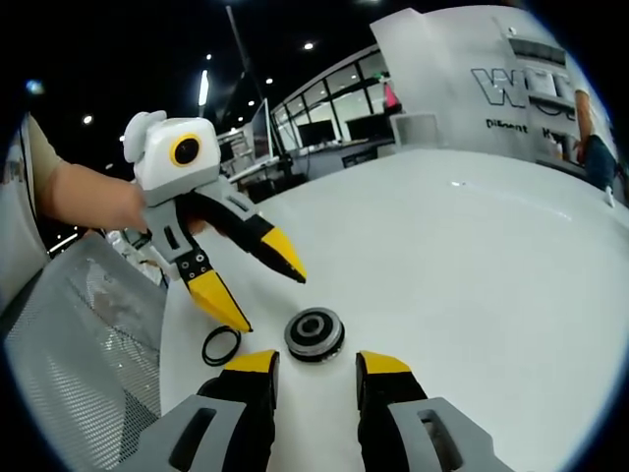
Operator: Camera-to-spot at pixel <257, 337> range? In cm, please.
Robot: Approximately 16.7 cm.
Operator: How much farther than the spot at pixel <395, 166> is the spot at pixel <360, 101> from the camera? In cm, please.
Robot: Approximately 227.8 cm.
Operator: Guess how far the spot at pixel <174, 259> is from the lens. In cm, please.
Robot: Approximately 12.2 cm.
